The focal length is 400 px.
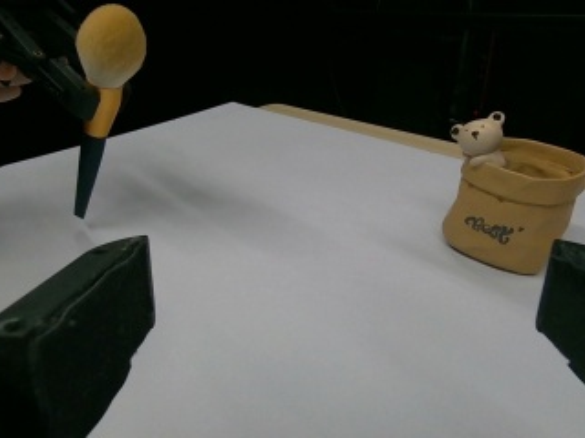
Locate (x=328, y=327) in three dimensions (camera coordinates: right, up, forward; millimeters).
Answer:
(23, -68, 248)

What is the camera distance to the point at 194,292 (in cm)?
28.6

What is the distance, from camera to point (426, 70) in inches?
52.68

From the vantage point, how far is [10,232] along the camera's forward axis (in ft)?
1.233

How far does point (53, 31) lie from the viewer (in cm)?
30.7

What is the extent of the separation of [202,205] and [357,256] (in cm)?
17.2

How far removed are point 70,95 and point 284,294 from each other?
0.202 metres

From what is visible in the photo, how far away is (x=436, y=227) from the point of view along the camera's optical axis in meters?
0.336

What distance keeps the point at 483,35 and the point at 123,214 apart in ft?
5.548

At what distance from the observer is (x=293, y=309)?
26.4 cm

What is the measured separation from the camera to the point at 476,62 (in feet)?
5.350

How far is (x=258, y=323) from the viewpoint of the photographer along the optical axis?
256 mm

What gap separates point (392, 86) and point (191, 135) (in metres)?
1.053

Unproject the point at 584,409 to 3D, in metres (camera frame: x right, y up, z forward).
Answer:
(0.143, -0.094, 0.189)

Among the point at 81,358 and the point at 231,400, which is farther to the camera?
the point at 231,400

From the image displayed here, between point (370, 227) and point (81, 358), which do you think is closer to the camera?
point (81, 358)

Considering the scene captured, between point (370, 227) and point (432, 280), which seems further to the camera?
point (370, 227)
